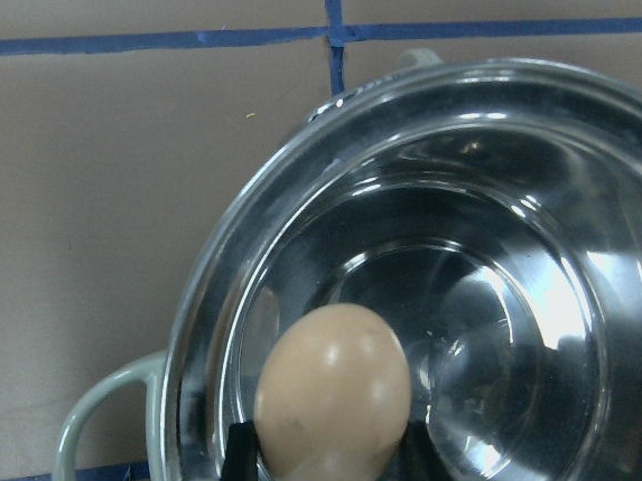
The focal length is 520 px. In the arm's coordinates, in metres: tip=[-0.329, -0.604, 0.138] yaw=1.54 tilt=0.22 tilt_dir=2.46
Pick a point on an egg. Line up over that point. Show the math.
Egg: at (333, 404)
Where the gripper would land: (326, 455)
Error right in the picture ≈ -0.002 m
Error up in the picture ≈ 0.019 m
Picture right, in the arm's axes = (cos(yaw), sin(yaw)) = (cos(1.54), sin(1.54)) = (0.031, 1.000)
Picture up, in the arm's axes = (-sin(yaw), cos(yaw)) = (-1.000, 0.031)
Move = error right · picture right + error up · picture up = -0.002 · (0.031, 1.000) + 0.019 · (-1.000, 0.031) = (-0.019, -0.001) m
Goal = tip + move = (-0.329, -0.604) + (-0.019, -0.001) = (-0.348, -0.605) m
Length of the move = √((-0.019)² + (-0.001)²) = 0.019 m
Lined up before moving (within 0.02 m)? 0.019 < 0.02, so yes
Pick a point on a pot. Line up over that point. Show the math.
Pot: at (554, 200)
Where the gripper would land: (326, 455)
Error right in the picture ≈ 0.121 m
Error up in the picture ≈ 0.092 m
Picture right, in the arm's axes = (cos(yaw), sin(yaw)) = (cos(1.54), sin(1.54)) = (0.031, 1.000)
Picture up, in the arm's axes = (-sin(yaw), cos(yaw)) = (-1.000, 0.031)
Move = error right · picture right + error up · picture up = 0.121 · (0.031, 1.000) + 0.092 · (-1.000, 0.031) = (-0.088, 0.124) m
Goal = tip + move = (-0.329, -0.604) + (-0.088, 0.124) = (-0.417, -0.480) m
Length of the move = √((-0.088)² + 0.124²) = 0.152 m
Lined up before moving (within 0.02 m)? 0.152 ≥ 0.02, so no
